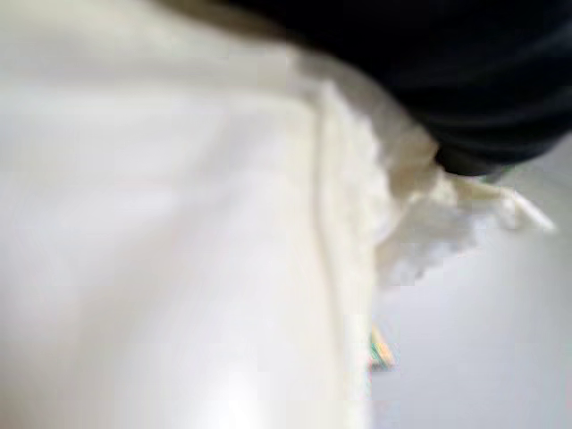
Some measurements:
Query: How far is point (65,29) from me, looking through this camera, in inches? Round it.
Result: 5 inches
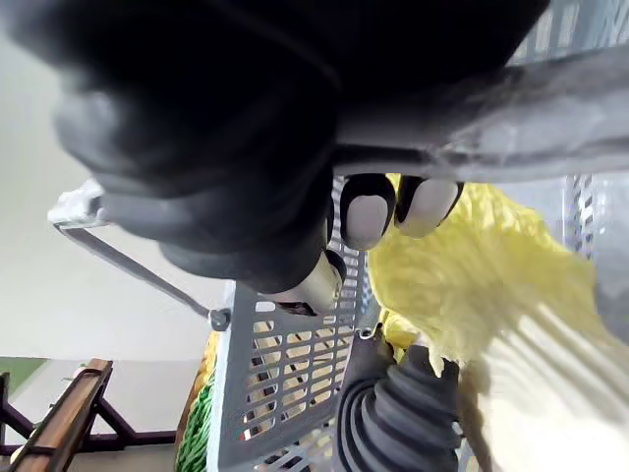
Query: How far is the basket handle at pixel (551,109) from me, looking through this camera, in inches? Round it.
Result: 2 inches
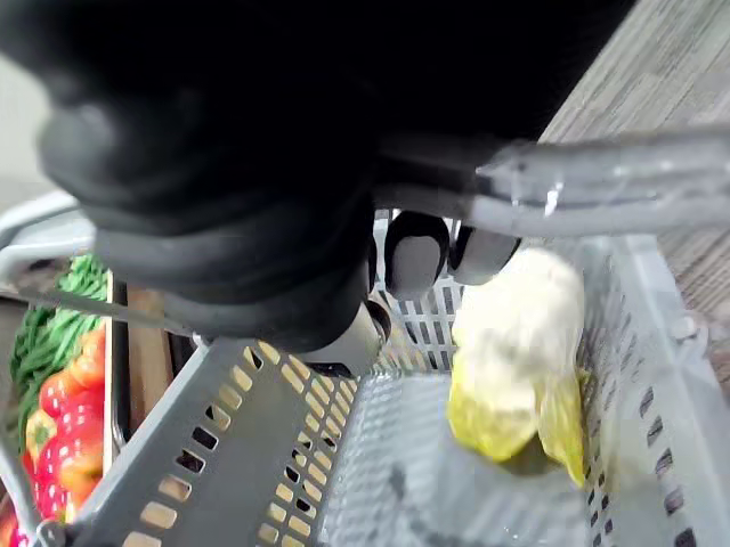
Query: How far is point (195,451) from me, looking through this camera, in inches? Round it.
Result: 8 inches
